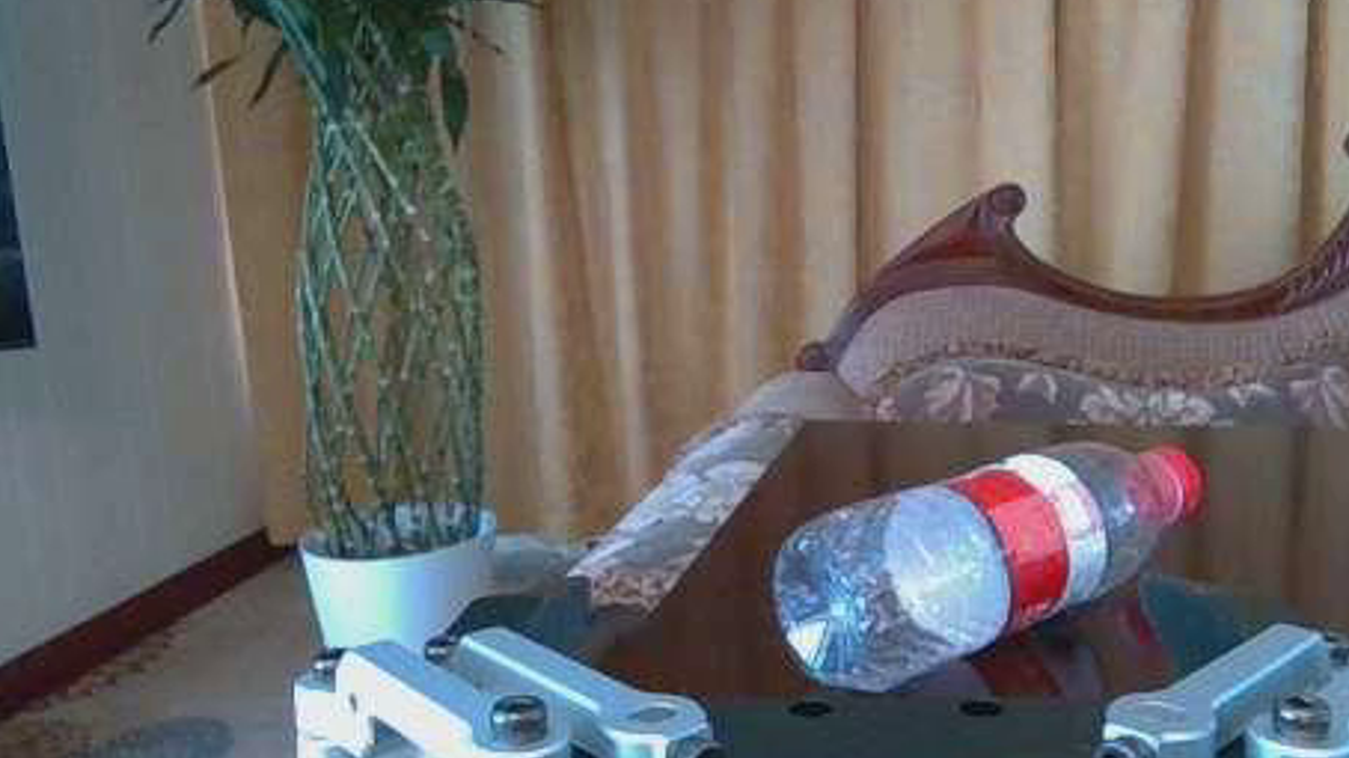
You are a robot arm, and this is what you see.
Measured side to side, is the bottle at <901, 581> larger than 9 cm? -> No.
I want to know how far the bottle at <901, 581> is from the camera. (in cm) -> Around 39.8 cm.
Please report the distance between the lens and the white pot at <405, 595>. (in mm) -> Around 1905 mm.
